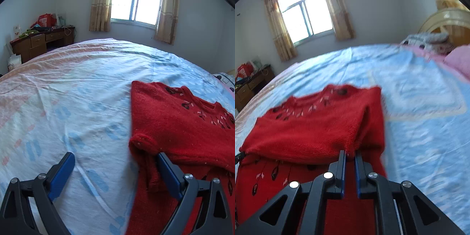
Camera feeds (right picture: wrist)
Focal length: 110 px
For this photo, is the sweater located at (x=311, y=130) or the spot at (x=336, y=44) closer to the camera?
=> The sweater located at (x=311, y=130).
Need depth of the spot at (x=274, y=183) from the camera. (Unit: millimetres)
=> 126 mm.
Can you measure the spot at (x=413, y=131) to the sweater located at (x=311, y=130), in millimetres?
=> 177 mm.
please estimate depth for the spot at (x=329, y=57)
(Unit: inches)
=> 31.4 in.
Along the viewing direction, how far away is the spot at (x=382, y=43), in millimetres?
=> 1538 mm.
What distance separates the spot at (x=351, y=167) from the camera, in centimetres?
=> 13.3 cm.
